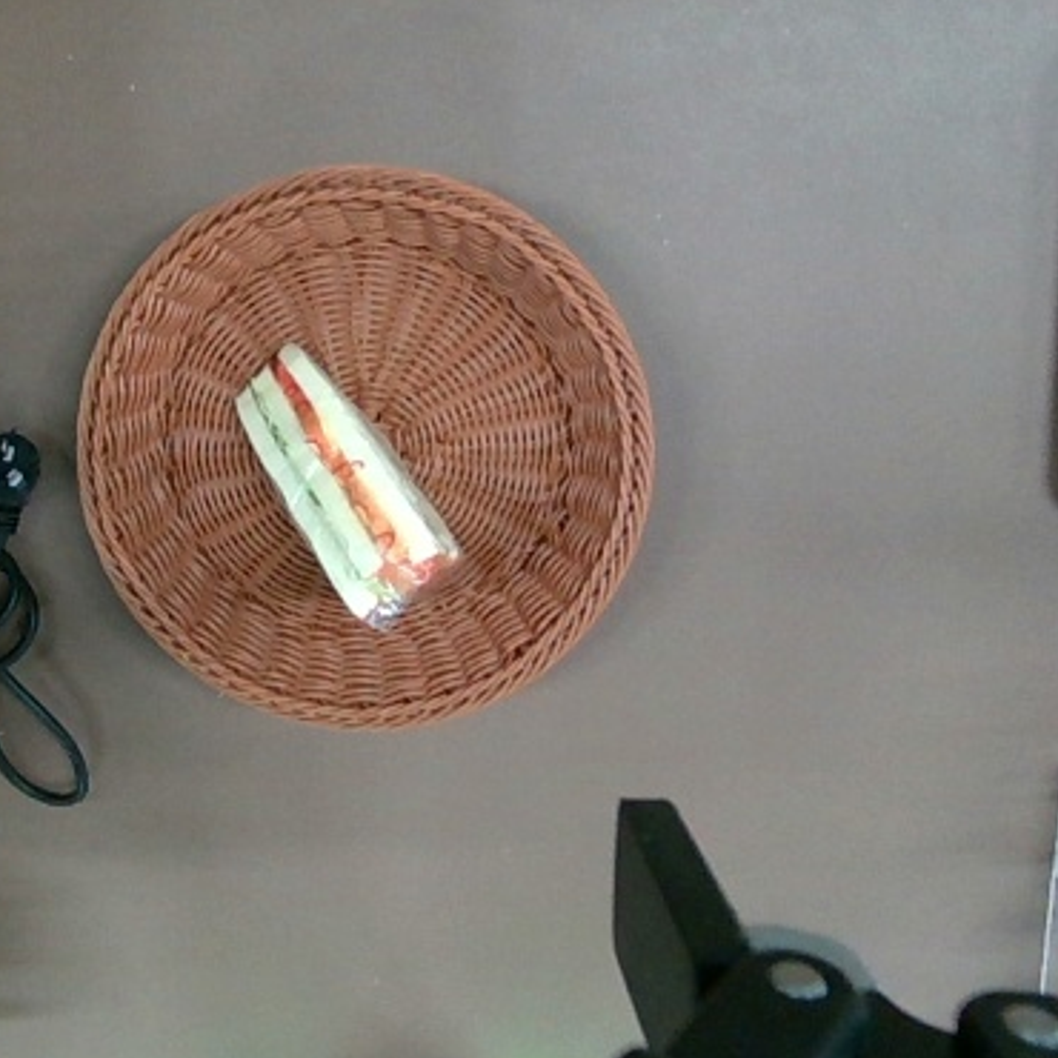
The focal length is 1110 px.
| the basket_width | 0.290 meters. |
